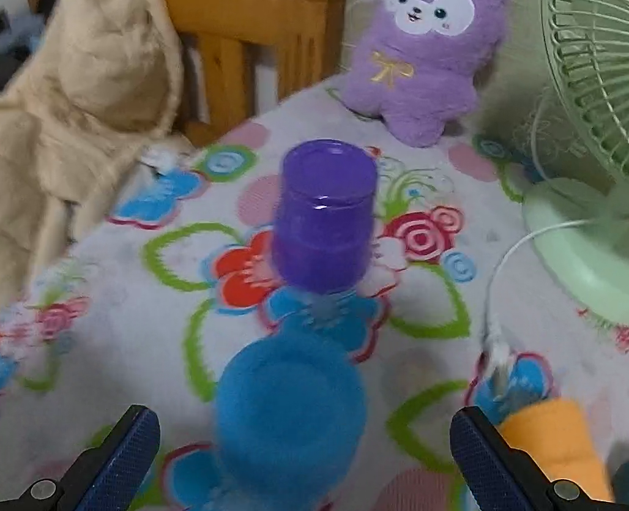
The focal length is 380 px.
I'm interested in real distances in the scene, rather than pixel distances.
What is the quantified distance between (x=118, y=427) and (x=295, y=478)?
5.9cm

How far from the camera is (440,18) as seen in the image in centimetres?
27.6

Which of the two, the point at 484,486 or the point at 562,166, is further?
the point at 562,166

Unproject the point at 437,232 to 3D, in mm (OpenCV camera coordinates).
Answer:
(97, -19, 287)

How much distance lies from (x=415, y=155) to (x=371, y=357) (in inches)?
8.58

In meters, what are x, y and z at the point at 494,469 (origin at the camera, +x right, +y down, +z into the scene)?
(0.047, 0.052, 0.076)

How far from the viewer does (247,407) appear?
4.56 inches

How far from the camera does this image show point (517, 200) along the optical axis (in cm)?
32.8

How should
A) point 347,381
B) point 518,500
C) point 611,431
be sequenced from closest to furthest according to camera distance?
point 518,500 < point 347,381 < point 611,431

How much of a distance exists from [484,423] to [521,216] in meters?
0.276

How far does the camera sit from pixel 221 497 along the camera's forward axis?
0.159 meters

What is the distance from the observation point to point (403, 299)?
244 millimetres

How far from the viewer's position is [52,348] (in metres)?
0.198

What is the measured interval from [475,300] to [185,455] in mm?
213

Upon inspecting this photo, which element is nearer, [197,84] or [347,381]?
[347,381]

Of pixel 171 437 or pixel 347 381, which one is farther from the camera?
pixel 171 437

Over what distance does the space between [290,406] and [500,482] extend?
0.232ft

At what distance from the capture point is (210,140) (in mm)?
637

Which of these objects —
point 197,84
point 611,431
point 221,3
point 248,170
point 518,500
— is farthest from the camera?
point 197,84

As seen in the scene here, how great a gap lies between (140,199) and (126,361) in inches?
5.65

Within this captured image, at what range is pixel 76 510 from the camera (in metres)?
0.053

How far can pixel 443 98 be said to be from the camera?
315 mm

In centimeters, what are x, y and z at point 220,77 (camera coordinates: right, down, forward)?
(-14.6, -29.0, 54.5)
